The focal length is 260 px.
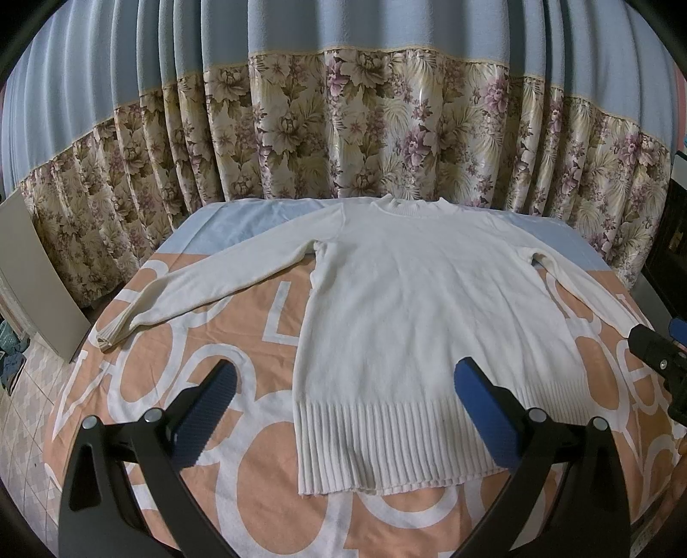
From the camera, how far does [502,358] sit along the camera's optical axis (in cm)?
25.5

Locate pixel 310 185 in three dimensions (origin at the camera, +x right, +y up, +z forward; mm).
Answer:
(-115, 328, 852)

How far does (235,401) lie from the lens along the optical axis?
232 mm

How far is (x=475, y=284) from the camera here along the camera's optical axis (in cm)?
35.4

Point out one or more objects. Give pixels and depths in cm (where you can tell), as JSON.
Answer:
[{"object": "tiled floor", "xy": [26, 404]}, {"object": "white sweater", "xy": [412, 318], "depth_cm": 31.1}, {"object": "curtain", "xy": [344, 142], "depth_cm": 67.6}, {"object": "pale blue band", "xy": [241, 223]}, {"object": "pale board", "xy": [39, 275]}]

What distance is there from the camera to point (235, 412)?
22.3 cm

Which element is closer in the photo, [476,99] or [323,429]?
[323,429]

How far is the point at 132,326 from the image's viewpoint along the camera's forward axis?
288mm

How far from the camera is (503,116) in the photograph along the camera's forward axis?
1.698ft

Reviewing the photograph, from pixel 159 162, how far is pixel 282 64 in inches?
20.44

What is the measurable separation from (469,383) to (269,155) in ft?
2.438

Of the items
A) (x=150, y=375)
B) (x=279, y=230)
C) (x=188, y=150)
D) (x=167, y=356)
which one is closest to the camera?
(x=150, y=375)

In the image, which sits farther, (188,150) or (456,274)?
(188,150)

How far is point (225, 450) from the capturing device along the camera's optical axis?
7.49 inches

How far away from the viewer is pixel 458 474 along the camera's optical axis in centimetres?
16.5

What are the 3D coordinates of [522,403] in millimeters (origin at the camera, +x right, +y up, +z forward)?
(186, -126, 207)

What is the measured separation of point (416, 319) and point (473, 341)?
75mm

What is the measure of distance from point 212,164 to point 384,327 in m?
0.776
